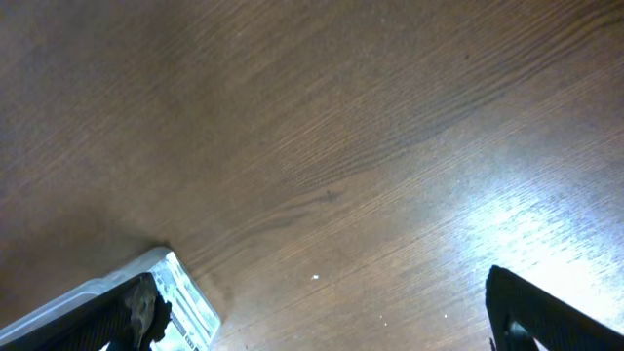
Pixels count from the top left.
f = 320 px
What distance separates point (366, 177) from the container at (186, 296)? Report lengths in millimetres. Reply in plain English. The vector from point (366, 177) to the container at (186, 296) has a length of 206 mm.
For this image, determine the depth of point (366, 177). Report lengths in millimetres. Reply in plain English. The distance from the camera to point (366, 177) is 293 mm.
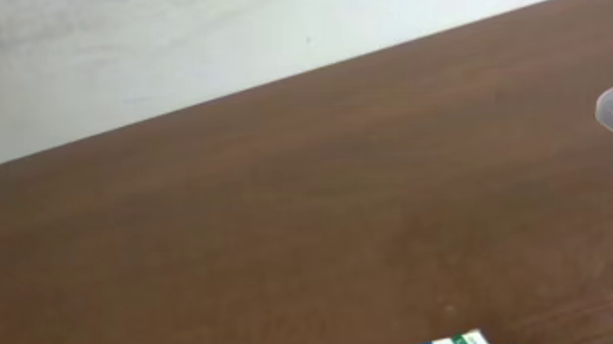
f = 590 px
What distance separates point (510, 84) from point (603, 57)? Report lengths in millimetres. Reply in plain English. The vector from point (510, 84) to point (603, 57) has a length of 81 mm.
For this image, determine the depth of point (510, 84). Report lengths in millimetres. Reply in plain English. The distance from the camera to point (510, 84) is 524 mm.
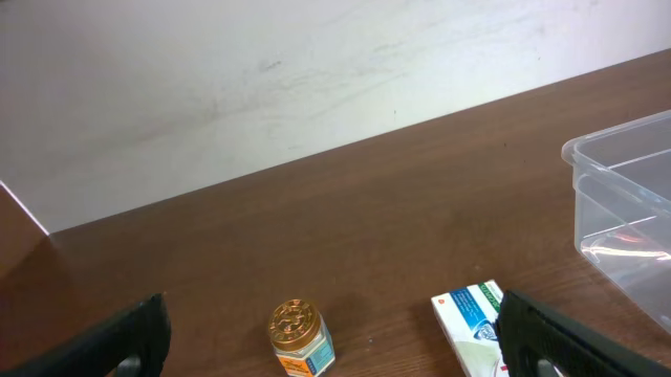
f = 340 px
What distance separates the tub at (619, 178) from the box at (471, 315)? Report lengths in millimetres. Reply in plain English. The vector from the tub at (619, 178) to the box at (471, 315) has a length of 137 mm.
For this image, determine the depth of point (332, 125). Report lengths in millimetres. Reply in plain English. The distance from the camera to point (332, 125) is 610 mm.
